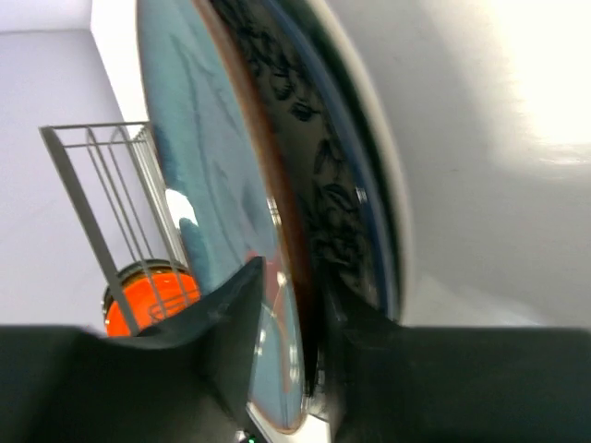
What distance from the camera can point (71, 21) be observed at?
0.616 metres

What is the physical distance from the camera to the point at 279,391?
0.537ft

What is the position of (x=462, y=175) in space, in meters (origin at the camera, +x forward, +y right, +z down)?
(0.107, 0.047, -0.013)

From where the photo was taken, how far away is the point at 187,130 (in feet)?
0.689

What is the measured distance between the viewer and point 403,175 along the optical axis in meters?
0.127

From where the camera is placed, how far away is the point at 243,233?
0.196 m

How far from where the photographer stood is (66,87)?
0.657 metres

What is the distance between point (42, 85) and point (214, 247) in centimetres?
62.7

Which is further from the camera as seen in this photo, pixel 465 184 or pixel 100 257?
pixel 100 257

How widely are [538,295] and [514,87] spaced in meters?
0.057

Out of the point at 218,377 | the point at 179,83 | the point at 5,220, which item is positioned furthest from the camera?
the point at 5,220

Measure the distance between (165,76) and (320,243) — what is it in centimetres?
13.1

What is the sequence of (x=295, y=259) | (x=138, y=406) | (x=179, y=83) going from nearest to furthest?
1. (x=138, y=406)
2. (x=295, y=259)
3. (x=179, y=83)

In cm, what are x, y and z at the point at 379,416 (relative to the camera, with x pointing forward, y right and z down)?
(4.2, 0.9, 2.3)

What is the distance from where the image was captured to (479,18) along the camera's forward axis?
88 mm

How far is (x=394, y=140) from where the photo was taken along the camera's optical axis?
12.5 cm

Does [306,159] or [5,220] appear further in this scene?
[5,220]

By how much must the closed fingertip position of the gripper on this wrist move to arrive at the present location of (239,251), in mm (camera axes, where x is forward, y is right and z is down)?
(60, -31, 0)

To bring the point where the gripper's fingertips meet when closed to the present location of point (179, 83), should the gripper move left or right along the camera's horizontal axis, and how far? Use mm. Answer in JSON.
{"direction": "left", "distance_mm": 61}

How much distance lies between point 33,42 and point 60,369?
0.810m

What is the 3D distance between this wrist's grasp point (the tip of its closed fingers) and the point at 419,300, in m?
0.054

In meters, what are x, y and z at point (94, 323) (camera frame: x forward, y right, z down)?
(0.733, -0.427, 0.214)

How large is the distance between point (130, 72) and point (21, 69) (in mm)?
310

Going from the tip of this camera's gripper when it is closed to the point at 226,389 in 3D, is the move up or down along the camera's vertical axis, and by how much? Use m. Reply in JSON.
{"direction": "down", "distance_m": 0.019}

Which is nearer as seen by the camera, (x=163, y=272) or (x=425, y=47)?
(x=425, y=47)

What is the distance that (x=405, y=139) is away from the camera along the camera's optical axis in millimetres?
121
